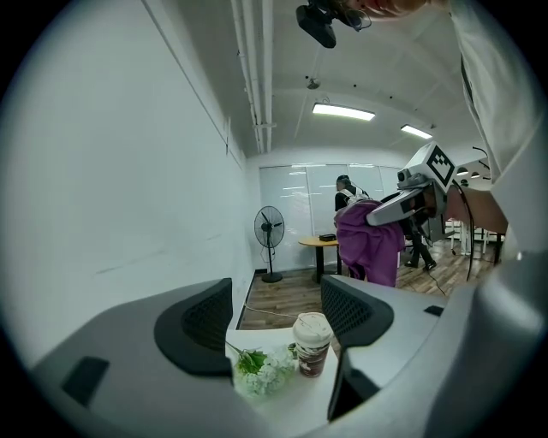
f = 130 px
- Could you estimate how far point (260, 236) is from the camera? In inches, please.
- 91.9 inches
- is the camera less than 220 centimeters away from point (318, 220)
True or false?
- false
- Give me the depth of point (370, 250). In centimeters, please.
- 16.8 centimeters
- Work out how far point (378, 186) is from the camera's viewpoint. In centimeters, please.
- 292.6 centimeters
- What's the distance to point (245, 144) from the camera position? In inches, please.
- 110.2 inches
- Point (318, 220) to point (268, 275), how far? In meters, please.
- 1.592 meters
